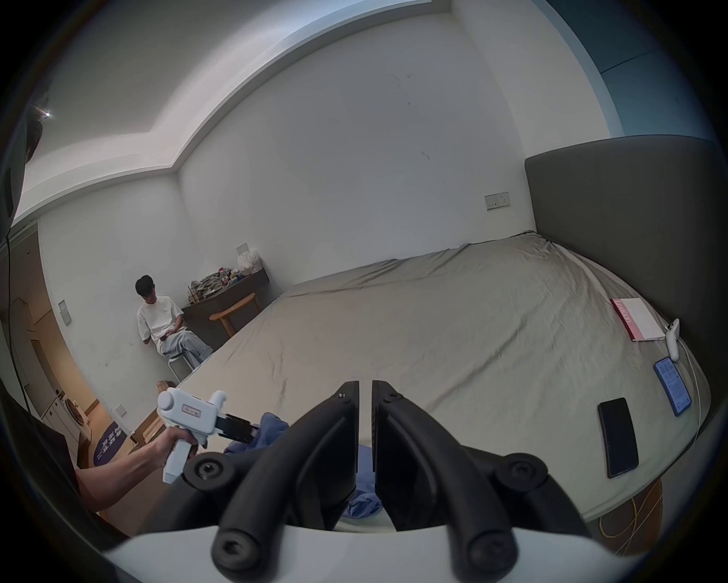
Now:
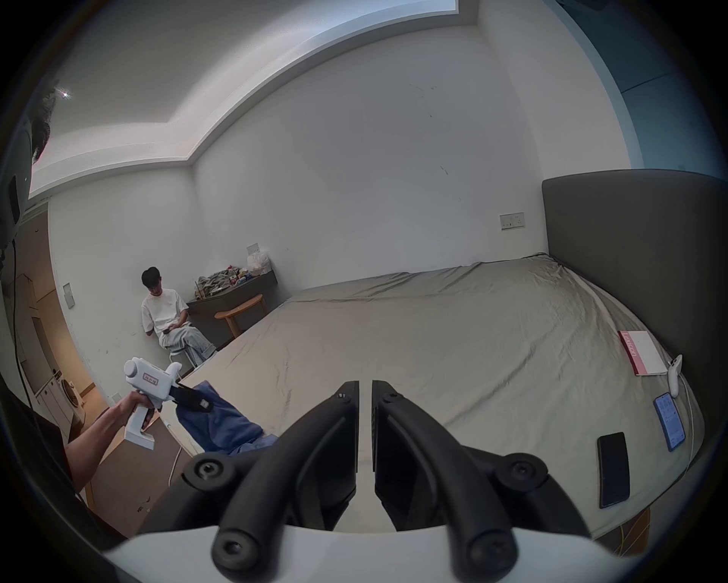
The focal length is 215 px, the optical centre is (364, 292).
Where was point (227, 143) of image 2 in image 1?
[209, 146]
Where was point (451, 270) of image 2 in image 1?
[439, 254]
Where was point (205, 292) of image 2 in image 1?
[198, 296]
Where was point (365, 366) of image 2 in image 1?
[357, 351]
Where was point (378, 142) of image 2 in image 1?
[358, 133]
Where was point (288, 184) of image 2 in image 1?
[272, 181]
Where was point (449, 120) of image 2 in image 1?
[427, 107]
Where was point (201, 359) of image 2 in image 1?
[199, 361]
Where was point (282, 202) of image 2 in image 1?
[268, 199]
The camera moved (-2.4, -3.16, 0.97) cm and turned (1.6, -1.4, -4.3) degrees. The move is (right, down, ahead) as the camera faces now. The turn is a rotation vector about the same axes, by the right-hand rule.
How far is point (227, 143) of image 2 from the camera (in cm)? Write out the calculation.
Same point in image 1: (209, 146)
Lens distortion: too large to triangulate
Depth ≈ 157.2 cm
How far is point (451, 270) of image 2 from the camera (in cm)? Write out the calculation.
Same point in image 1: (439, 254)
Lens distortion: small
Without the rotation = (439, 254) rotated by (-1.6, 1.4, 4.3) degrees = (447, 266)
Parallax in x = 447 - 451 = -4 px, too small to triangulate
Depth ≈ 131.3 cm
